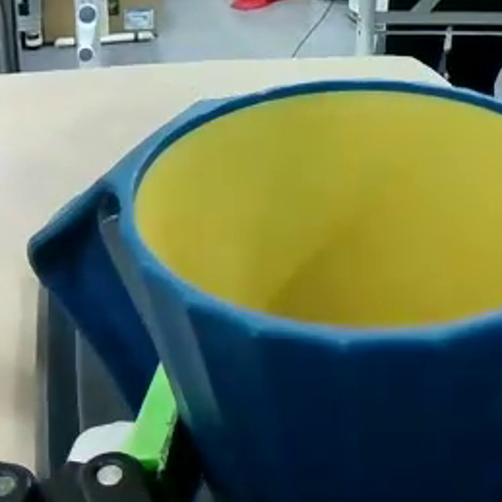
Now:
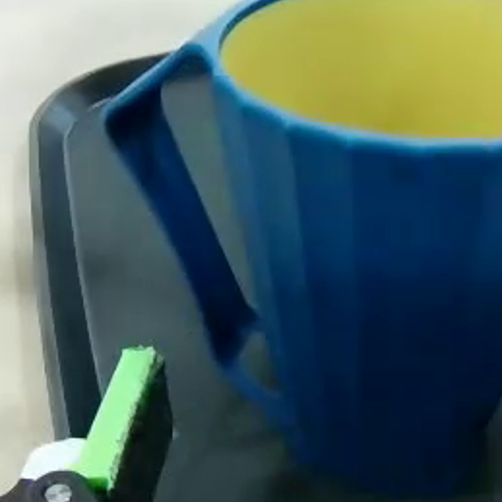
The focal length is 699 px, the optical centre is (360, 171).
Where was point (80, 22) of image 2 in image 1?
[105, 119]
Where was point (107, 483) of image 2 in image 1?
on the gripper
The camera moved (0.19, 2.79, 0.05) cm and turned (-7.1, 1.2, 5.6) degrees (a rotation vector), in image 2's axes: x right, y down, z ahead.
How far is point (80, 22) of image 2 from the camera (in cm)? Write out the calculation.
In image 1: (105, 119)
Lens distortion: too large to triangulate
Depth by eye ≈ 44.2 cm
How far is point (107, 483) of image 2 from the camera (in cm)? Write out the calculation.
In image 1: it moves with the camera, so can't triangulate
Depth by eye ≈ 9.6 cm
